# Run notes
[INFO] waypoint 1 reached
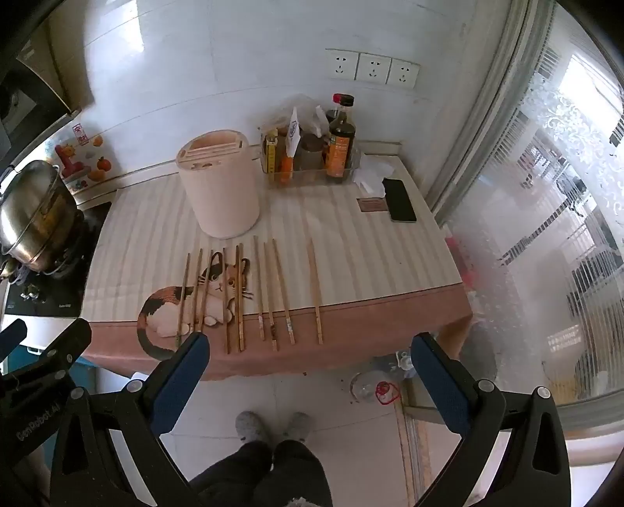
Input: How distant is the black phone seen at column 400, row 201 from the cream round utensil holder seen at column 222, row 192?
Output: 18.2 inches.
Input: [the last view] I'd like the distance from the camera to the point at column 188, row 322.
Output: 17.1 inches.
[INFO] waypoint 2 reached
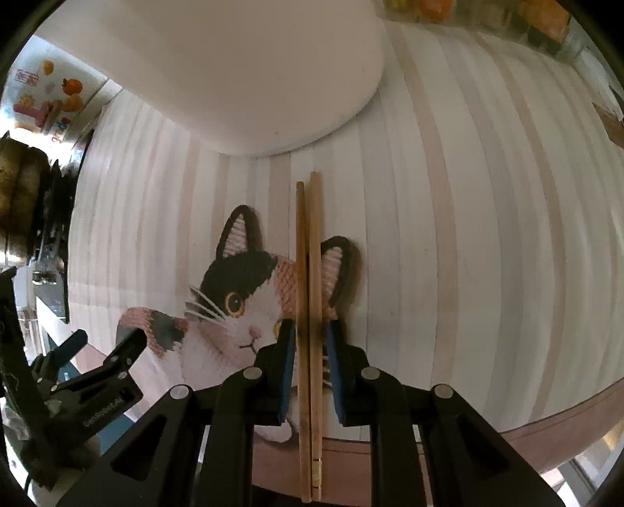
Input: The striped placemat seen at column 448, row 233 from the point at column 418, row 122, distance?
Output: 2.1 inches.
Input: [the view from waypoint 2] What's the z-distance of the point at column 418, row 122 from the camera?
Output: 3.5 inches.
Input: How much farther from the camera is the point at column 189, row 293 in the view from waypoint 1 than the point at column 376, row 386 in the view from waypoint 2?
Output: 15.6 inches.
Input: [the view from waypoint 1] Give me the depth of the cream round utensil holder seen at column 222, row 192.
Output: 16.2 inches.
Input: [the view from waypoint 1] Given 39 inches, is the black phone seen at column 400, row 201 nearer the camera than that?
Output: Yes.
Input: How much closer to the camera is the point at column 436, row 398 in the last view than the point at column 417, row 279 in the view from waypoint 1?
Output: 17.9 inches.
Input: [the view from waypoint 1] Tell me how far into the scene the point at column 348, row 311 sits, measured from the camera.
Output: 18.6 inches.
